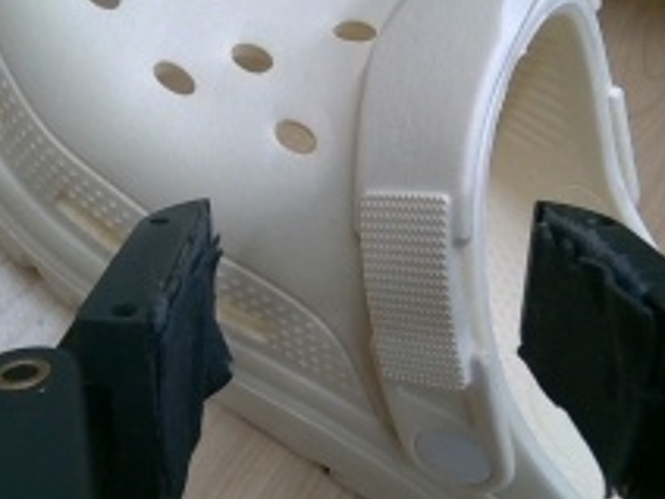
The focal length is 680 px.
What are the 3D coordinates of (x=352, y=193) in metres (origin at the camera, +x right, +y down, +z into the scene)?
(0.004, -0.010, 0.125)

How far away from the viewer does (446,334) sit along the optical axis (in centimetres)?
11.6

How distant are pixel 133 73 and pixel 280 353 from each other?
6.5 cm

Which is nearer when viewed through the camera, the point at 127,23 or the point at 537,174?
the point at 127,23

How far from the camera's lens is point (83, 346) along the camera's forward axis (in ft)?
0.236

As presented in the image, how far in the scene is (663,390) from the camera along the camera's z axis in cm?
7.6

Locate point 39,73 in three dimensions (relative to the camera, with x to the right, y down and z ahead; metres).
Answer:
(-0.059, -0.036, 0.134)

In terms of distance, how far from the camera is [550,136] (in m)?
0.171

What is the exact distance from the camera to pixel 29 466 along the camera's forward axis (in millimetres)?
57

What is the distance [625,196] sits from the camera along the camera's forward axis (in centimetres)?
17.3

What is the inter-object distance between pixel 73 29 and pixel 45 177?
0.031 metres

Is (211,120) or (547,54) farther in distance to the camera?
(547,54)

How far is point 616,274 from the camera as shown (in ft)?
0.276

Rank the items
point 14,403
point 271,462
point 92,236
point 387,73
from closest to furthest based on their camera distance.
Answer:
point 14,403 → point 387,73 → point 92,236 → point 271,462

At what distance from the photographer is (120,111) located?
0.131 meters

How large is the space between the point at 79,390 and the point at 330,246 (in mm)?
69

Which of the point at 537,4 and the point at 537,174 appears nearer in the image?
the point at 537,4

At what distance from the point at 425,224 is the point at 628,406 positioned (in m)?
0.043

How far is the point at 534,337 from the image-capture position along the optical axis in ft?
0.349

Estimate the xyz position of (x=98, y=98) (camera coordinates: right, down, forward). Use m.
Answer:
(-0.046, -0.030, 0.132)

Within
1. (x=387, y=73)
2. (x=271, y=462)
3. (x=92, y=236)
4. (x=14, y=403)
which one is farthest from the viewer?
(x=271, y=462)

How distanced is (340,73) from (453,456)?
79mm
